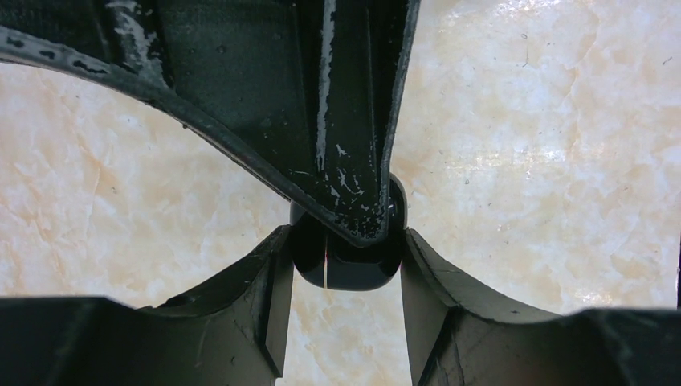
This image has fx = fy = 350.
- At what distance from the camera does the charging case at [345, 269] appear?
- Close to 128 mm.
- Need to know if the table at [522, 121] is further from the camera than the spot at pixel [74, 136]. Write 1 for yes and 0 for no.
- 0
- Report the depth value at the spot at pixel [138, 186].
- 306 mm or so.
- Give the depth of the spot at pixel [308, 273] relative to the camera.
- Close to 130 mm.
